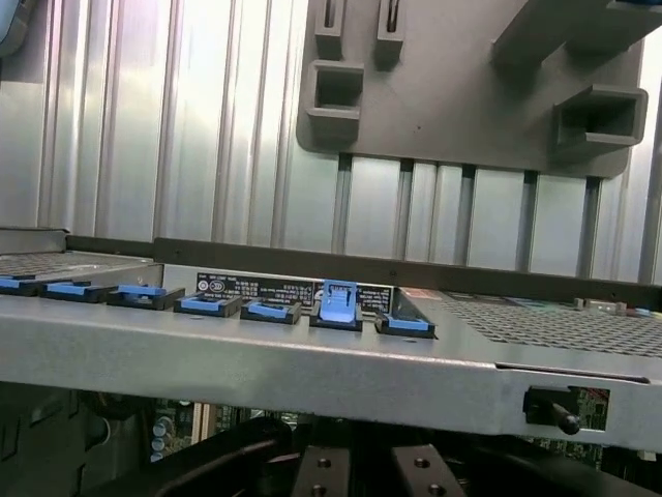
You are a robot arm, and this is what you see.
Say the depth of the spot at [92, 166]. Answer in centimeters. Round it. Tell me briefly. -> 27 centimeters, roughly.
Which is closer to the camera if you compare the spot at [146, 407] and the spot at [337, 319]? Tell me briefly. -> Going with the spot at [337, 319].
Checking: how far is the spot at [156, 52] from my camera right now (centimeters)? Round it. Tell me briefly. -> Maybe 26 centimeters.
Tell me: the spot at [563, 231] or the spot at [401, 299], which is nearer the camera? Answer in a sentence. -> That would be the spot at [401, 299].
